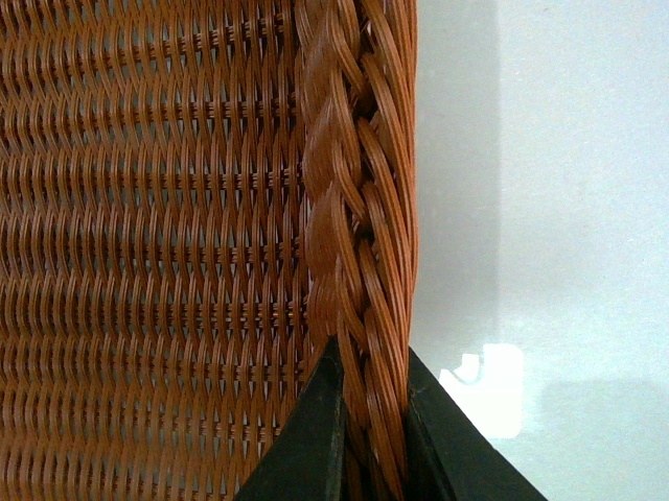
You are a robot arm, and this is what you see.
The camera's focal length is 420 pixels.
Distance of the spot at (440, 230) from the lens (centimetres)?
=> 15.4
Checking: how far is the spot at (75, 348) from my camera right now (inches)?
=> 6.7
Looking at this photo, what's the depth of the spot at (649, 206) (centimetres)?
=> 14.6
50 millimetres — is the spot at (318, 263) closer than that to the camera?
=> No.
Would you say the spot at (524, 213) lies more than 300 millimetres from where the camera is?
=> No.
